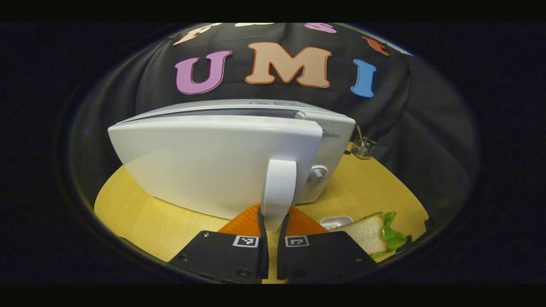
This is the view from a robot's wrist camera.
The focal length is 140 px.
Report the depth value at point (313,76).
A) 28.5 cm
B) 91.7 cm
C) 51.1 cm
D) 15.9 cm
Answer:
C
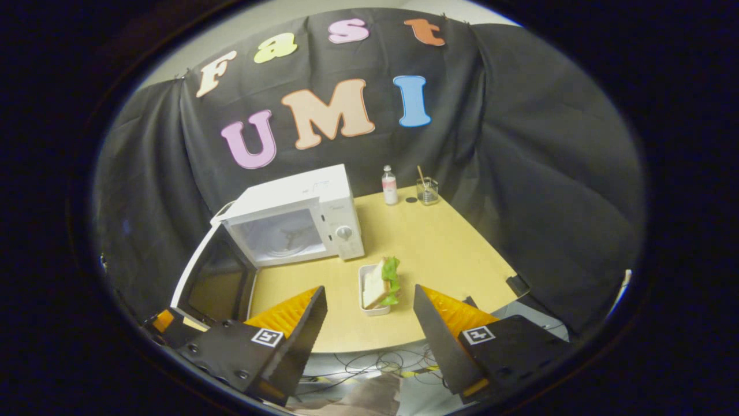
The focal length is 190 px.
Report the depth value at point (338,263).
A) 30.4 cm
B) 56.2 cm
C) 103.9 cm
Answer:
B
